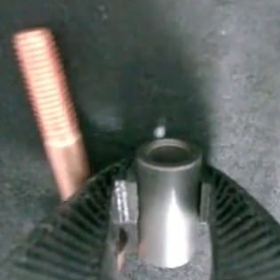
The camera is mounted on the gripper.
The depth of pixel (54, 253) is 9 centimetres.
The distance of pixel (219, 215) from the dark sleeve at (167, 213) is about 2 centimetres.
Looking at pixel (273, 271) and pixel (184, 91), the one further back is pixel (184, 91).
